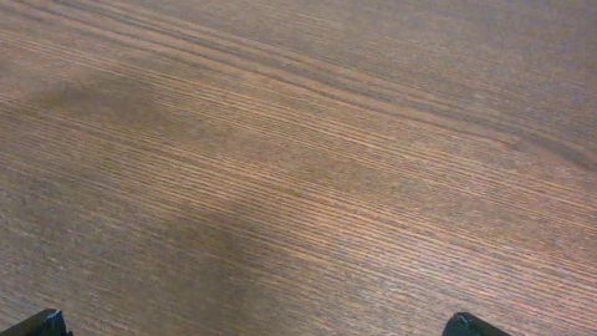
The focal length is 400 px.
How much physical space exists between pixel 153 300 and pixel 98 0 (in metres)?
0.213

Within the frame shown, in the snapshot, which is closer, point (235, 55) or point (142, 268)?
point (142, 268)

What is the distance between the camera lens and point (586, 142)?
0.863ft

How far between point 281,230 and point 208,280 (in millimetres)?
43

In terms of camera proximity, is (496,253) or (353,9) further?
(353,9)

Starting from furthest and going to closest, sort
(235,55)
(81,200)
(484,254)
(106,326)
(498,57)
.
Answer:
(498,57), (235,55), (484,254), (81,200), (106,326)

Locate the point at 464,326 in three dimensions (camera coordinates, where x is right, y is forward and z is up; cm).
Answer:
(3.5, 8.9, -3.4)

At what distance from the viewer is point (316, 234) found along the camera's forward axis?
0.201 metres

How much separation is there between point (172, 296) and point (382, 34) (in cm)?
22.1

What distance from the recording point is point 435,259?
0.671 ft

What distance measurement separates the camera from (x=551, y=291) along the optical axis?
205 mm

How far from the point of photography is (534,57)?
299 millimetres

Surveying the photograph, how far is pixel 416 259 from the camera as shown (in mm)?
203

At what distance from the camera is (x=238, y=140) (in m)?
0.224

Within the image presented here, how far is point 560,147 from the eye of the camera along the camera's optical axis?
257 millimetres

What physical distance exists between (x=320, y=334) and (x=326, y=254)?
3.7cm

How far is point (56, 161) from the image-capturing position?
19.9 cm

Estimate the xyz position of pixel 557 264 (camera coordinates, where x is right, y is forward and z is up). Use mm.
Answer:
(129, 214, -49)

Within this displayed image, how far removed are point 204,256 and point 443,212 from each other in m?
0.126

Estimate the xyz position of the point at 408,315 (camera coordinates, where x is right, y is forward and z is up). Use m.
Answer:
(0.050, 0.187, -0.067)

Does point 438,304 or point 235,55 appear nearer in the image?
point 438,304

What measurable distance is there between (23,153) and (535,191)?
0.279 metres

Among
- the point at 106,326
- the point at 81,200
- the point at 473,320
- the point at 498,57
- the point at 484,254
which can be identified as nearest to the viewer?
the point at 473,320
